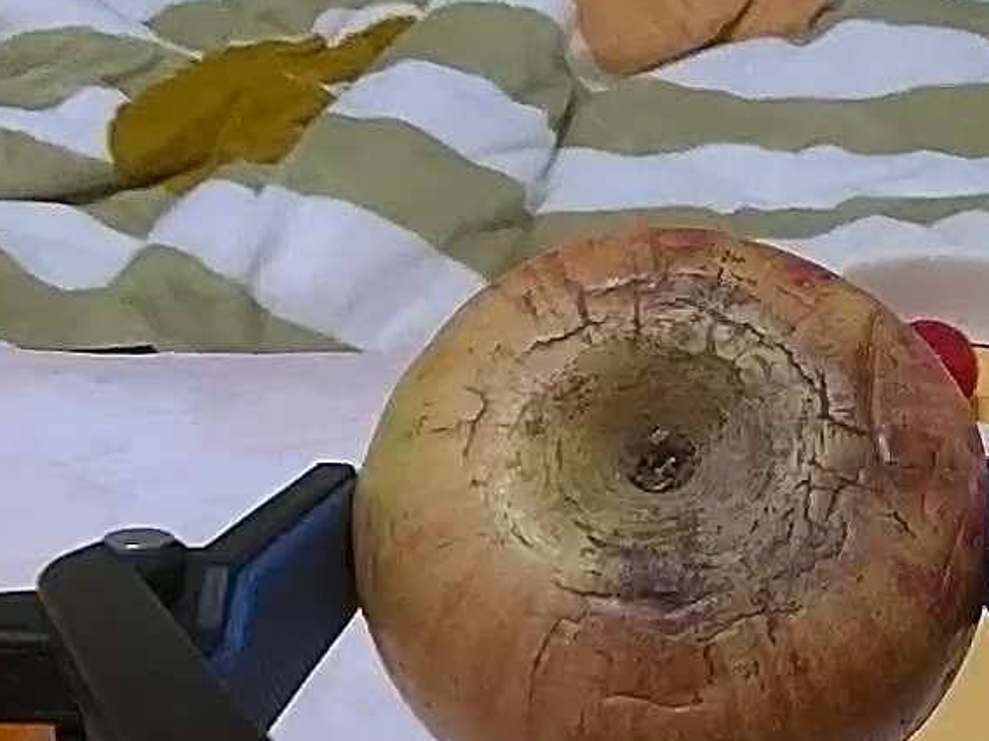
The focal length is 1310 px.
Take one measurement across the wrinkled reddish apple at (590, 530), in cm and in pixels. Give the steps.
True size ~ 6.4 cm
Endpoints: (354, 530), (984, 530)
Apparent size = 984 - 354 = 630 px
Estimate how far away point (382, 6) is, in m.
0.899
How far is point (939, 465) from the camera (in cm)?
12.7
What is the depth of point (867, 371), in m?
0.130
